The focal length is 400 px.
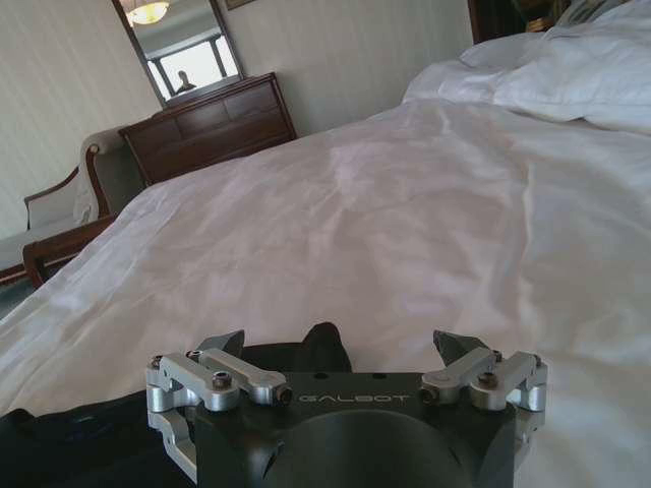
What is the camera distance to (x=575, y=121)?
647 millimetres

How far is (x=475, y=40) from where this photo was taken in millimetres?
3058

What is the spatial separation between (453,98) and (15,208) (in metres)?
3.77

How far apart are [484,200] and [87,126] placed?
3.52 metres

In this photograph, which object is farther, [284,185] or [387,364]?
[284,185]

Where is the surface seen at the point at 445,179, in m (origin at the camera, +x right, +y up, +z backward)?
(0.181, 0.099, -0.579)

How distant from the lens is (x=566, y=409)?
0.729 feet

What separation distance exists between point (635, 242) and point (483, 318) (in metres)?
0.16

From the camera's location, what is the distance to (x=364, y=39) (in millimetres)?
3091

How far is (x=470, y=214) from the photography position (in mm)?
473

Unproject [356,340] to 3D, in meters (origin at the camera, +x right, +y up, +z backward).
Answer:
(0.032, -0.082, -0.351)

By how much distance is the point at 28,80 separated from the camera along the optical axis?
9.927 ft

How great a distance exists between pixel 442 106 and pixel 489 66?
10.10 inches

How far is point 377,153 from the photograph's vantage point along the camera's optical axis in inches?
30.34

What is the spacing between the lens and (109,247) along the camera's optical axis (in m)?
0.89

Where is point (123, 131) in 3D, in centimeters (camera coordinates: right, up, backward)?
(-137.9, 81.2, -277.0)

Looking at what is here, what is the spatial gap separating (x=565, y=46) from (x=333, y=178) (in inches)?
19.27

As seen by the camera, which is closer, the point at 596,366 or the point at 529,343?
the point at 596,366

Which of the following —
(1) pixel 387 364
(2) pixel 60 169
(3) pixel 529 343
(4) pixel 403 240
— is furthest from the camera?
(2) pixel 60 169

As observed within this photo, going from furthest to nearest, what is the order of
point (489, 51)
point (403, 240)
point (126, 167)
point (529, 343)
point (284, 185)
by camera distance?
1. point (126, 167)
2. point (489, 51)
3. point (284, 185)
4. point (403, 240)
5. point (529, 343)

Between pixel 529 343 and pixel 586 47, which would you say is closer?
pixel 529 343

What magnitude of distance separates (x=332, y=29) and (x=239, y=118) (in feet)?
3.43

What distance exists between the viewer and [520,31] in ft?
9.82
